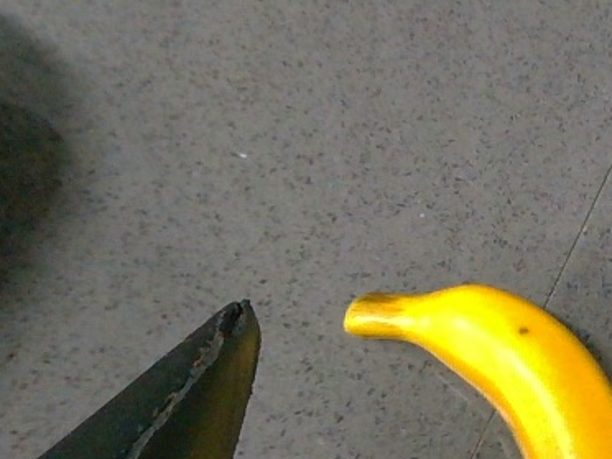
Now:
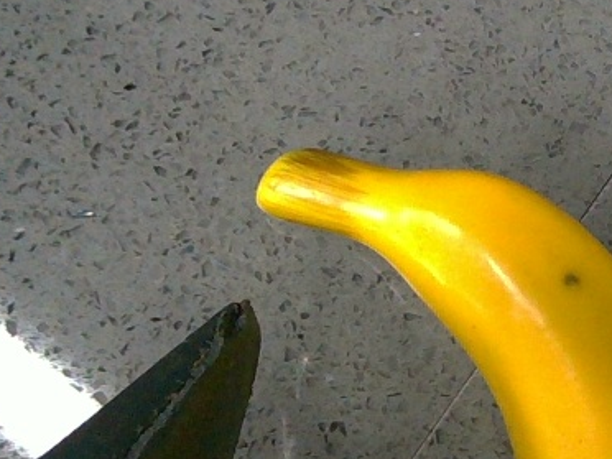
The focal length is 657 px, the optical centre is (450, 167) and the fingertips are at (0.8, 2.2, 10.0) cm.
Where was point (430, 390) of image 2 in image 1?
[467, 429]
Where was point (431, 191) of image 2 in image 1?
[439, 300]
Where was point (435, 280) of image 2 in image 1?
[450, 350]
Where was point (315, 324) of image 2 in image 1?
[390, 400]
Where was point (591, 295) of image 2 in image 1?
[537, 337]
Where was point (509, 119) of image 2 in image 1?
[487, 253]
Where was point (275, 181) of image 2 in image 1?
[352, 314]
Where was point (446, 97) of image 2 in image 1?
[446, 249]
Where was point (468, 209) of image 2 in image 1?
[461, 305]
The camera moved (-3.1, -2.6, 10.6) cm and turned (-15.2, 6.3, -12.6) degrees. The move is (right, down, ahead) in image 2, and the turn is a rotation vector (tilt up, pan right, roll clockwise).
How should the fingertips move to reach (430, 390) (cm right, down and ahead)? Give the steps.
Same point in image 1: (467, 429)
Lens distortion: small
Without the rotation = (467, 429) rotated by (15.2, -6.3, 12.6) degrees = (360, 234)
Parallax in y = 234 - 390 = -156 px
Pixels from centre = 234 - 167 = 67 px
Depth = (focal length * move down - pixels from centre * move ahead) / parallax = (657 * (-2.6) - 67 * 10.6) / (-156) = (-1708.2 - 710.2) / (-156) = -2418.4 / (-156) = 15.5 cm
Right of the camera = (x - centre x) * depth / focal length = (430 - 450) * 15.5 / 657 = -0.5 cm
Down from the camera = (y - centre y) * depth / focal length = (390 - 167) * 15.5 / 657 = 5.3 cm
From the fingertips = (right, down, depth) - fingertips = (-0.5, 5.3, 15.5) - (0.8, 2.2, 10.0) = (-1.3, 3.1, 5.5) cm
Between the fingers? no
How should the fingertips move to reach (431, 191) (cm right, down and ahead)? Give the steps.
Same point in image 1: (439, 300)
Lens distortion: small
Without the rotation = (439, 300) rotated by (15.2, -6.3, 12.6) degrees = (358, 112)
Parallax in y = 112 - 191 = -79 px
Pixels from centre = 112 - 167 = -55 px
Depth = (focal length * move down - pixels from centre * move ahead) / parallax = (657 * (-2.6) - (-55) * 10.6) / (-79) = (-1708.2 - (-583)) / (-79) = -1125.2 / (-79) = 14.2 cm
Right of the camera = (x - centre x) * depth / focal length = (431 - 450) * 14.2 / 657 = -0.4 cm
Down from the camera = (y - centre y) * depth / focal length = (191 - 167) * 14.2 / 657 = 0.5 cm
From the fingertips = (right, down, depth) - fingertips = (-0.4, 0.5, 14.2) - (0.8, 2.2, 10.0) = (-1.2, -1.7, 4.2) cm
Between the fingers? no
